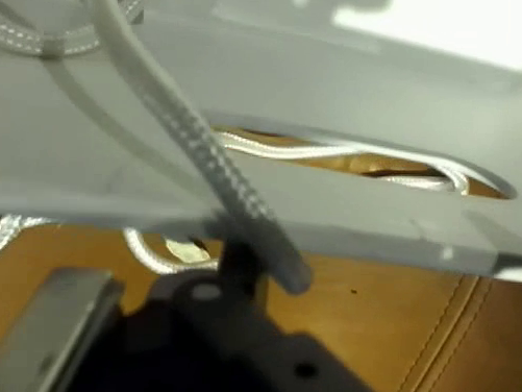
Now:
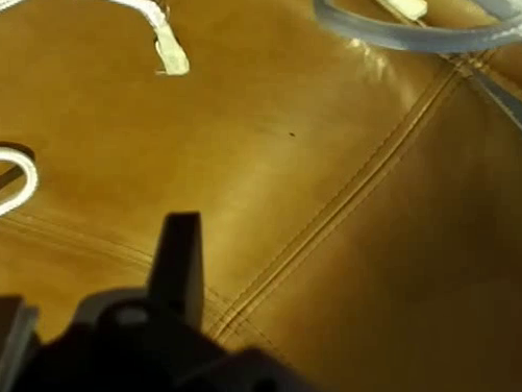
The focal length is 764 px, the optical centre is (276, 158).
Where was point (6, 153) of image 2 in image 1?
hidden
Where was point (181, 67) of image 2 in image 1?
[200, 259]
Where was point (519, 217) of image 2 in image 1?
out of view
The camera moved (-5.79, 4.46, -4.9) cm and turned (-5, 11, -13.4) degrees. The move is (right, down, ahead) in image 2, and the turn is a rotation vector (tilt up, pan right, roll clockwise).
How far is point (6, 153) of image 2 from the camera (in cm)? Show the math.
Same point in image 1: hidden, so can't triangulate
Estimated depth ≈ 38.0 cm
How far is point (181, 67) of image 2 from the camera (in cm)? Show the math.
Same point in image 1: (200, 259)
Lens distortion: small
Corrected for the turn = (200, 259) rotated by (5, -11, 13.4) degrees = (35, 156)
Shift in x = 35 - 181 = -146 px
Pixels from centre = 35 - 276 = -241 px
Depth = (focal length × move right - pixels from centre × move ahead) / shift = (764 × (-5.79) - (-241) × (-4.9)) / (-146) = (-4423.56 - 1180.9) / (-146) = -5604.46 / (-146) = 38.4 cm
